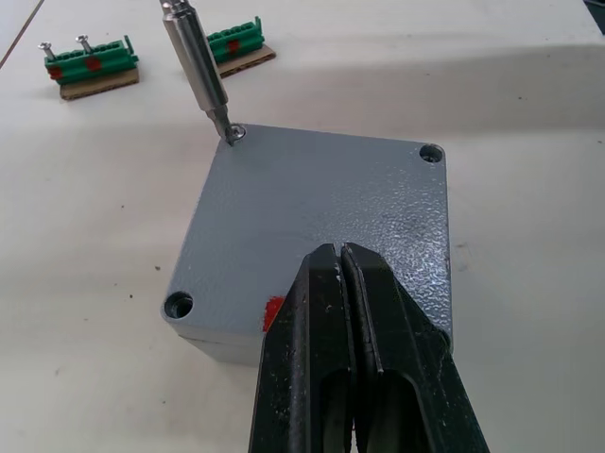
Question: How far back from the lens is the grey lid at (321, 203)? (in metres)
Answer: Looks like 0.115 metres.

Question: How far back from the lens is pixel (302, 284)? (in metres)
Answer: Looks like 0.079 metres.

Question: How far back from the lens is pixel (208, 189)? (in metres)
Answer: Looks like 0.118 metres.

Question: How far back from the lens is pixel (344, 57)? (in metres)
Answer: Looks like 0.242 metres.

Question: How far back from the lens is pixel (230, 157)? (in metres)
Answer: Looks like 0.125 metres.

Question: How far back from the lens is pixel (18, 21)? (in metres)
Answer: Looks like 0.258 metres.

